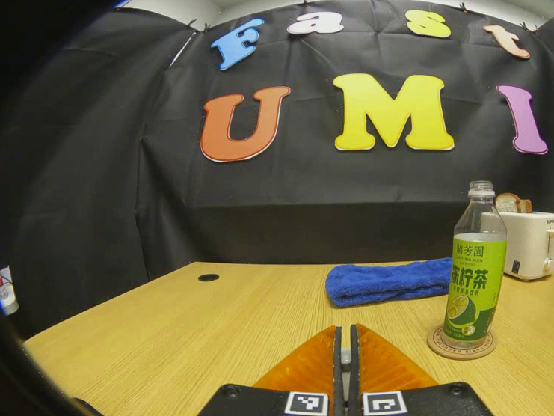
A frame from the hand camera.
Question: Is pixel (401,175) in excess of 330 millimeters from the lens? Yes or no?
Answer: yes

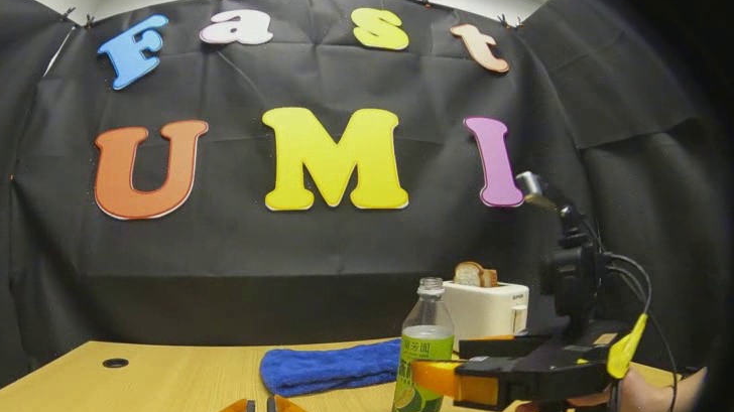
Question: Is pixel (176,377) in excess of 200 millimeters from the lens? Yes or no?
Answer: yes

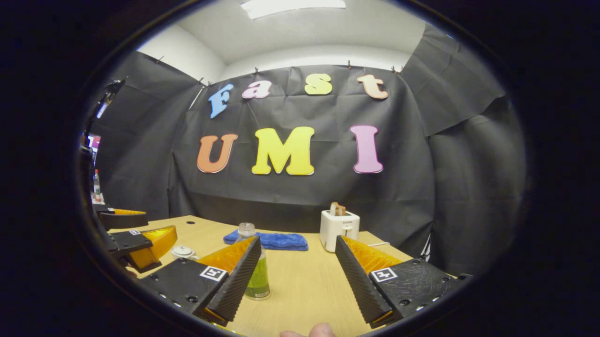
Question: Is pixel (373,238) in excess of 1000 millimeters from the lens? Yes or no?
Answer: no

